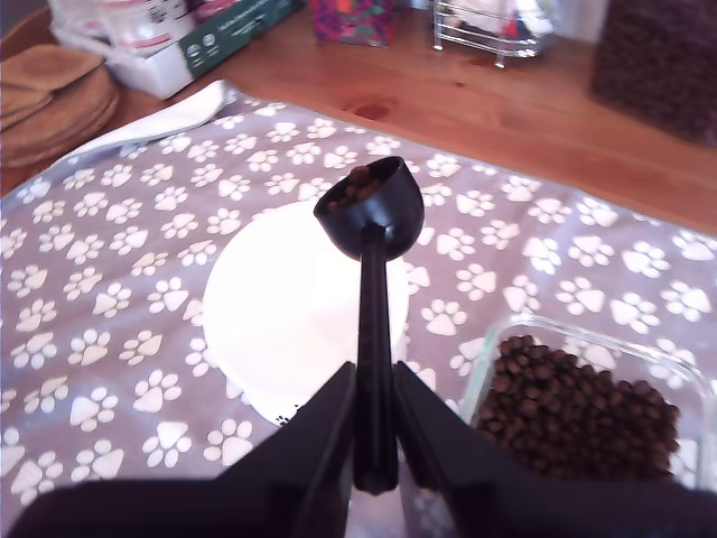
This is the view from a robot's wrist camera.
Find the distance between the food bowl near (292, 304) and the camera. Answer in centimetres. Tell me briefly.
The food bowl near (292, 304) is at a depth of 34.6 centimetres.
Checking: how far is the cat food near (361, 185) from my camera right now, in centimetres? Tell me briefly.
From where the picture was taken, the cat food near (361, 185) is about 21.8 centimetres away.
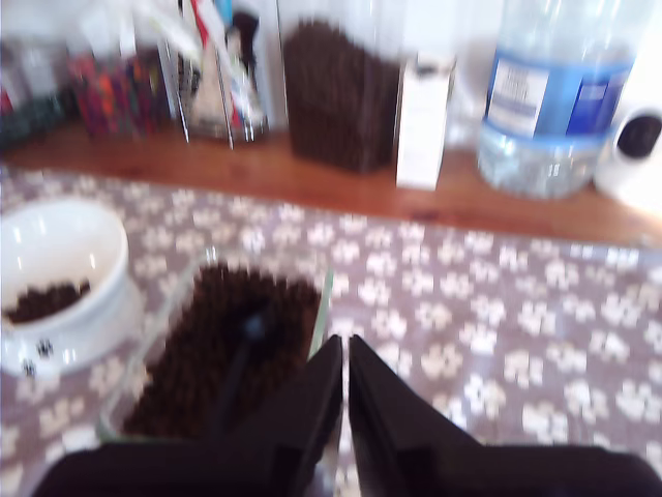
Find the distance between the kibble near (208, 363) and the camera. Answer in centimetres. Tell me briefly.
The kibble near (208, 363) is at a depth of 32.0 centimetres.
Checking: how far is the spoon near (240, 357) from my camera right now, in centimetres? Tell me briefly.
From where the picture was taken, the spoon near (240, 357) is about 32.9 centimetres away.
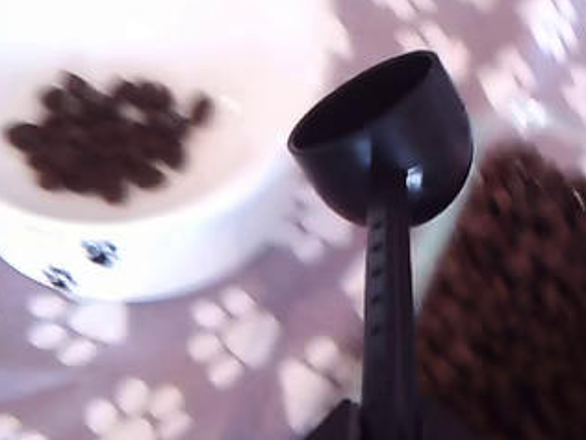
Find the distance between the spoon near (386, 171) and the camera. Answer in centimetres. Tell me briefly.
The spoon near (386, 171) is at a depth of 19.7 centimetres.
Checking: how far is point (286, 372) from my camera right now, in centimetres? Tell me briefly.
From where the picture was taken, point (286, 372) is about 28.1 centimetres away.
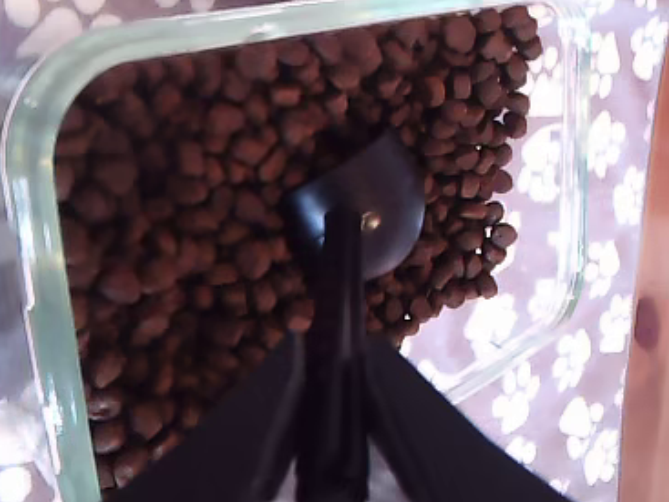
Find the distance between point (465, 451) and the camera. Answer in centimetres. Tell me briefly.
Point (465, 451) is at a depth of 9.4 centimetres.
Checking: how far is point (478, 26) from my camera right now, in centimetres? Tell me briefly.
From where the picture was taken, point (478, 26) is about 24.0 centimetres away.
